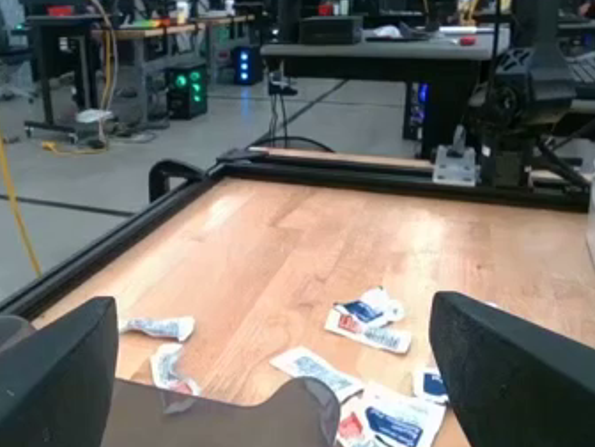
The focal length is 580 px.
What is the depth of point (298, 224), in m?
0.641
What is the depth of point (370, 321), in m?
0.447
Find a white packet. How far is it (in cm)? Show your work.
Position in the image: (301, 364)
Edge pixels: (282, 353), (355, 393)
Size in the image = √((355 - 282)² + (393 - 353)²) = 83 px
Actual size ≈ 5.9 cm
Depth = focal length × actual size / size in the image = 580 × 5.9 / 83 = 41.2 cm
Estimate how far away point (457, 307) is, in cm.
9.7
